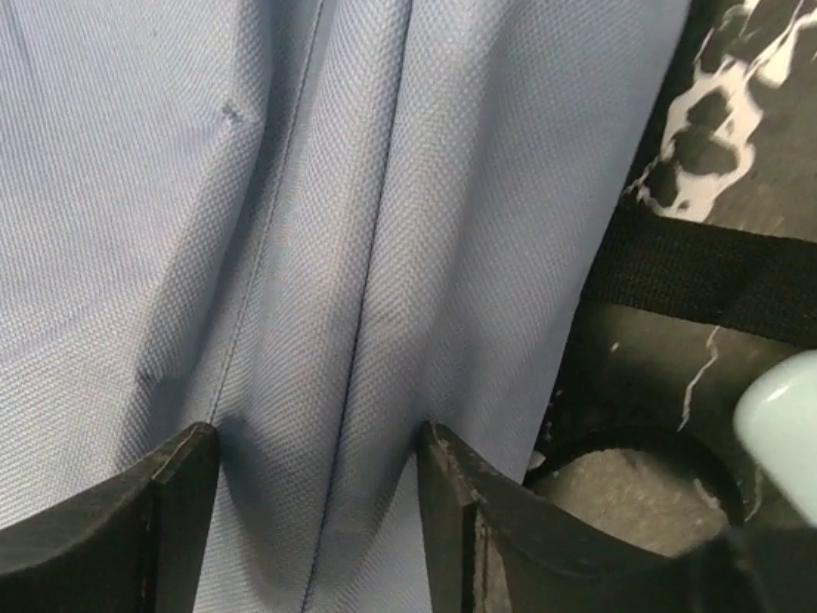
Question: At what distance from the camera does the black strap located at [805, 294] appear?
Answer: 15.6 cm, roughly.

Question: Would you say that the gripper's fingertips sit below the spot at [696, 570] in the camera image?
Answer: No.

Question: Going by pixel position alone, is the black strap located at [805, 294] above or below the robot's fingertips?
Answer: The black strap located at [805, 294] appears above the robot's fingertips in the photo.

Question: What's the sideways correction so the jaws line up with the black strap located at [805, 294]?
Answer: Probably 12.1 cm to the right.

